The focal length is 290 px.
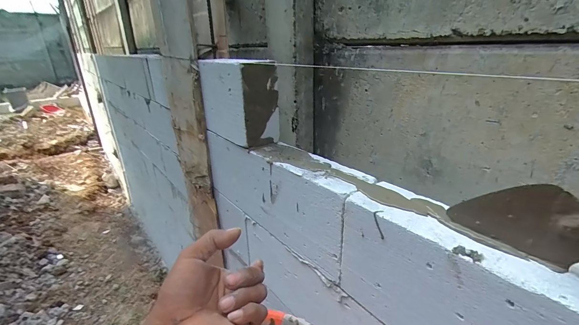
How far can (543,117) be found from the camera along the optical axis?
0.459 metres

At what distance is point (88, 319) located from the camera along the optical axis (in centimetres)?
190.9

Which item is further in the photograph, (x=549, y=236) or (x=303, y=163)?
(x=303, y=163)

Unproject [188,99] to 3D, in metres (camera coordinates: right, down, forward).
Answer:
(-0.321, -0.200, 0.910)

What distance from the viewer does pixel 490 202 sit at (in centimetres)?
34.3

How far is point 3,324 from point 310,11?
257.8cm

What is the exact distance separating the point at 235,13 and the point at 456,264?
109.3cm

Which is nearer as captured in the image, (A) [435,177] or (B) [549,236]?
(B) [549,236]

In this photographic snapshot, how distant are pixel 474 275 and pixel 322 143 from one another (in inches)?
23.55

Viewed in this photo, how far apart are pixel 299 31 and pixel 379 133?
1.111 ft

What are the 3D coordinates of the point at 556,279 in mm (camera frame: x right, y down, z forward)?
(276, 120, 297)

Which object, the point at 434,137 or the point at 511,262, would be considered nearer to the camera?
the point at 511,262

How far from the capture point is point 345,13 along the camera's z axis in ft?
2.258

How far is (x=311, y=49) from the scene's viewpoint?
0.788 metres

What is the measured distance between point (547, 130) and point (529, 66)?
0.105 m

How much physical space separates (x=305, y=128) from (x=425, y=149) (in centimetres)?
35.6

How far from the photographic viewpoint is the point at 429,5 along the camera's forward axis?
21.19 inches

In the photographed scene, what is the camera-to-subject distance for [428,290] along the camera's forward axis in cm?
38.4

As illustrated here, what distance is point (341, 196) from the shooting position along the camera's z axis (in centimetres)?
47.7

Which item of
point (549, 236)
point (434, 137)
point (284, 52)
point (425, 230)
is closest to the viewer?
point (549, 236)

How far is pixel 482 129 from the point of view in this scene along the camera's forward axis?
531 millimetres

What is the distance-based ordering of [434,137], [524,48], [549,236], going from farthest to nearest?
[434,137] → [524,48] → [549,236]

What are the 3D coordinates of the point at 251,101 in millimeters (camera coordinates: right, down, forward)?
(-86, -139, 651)
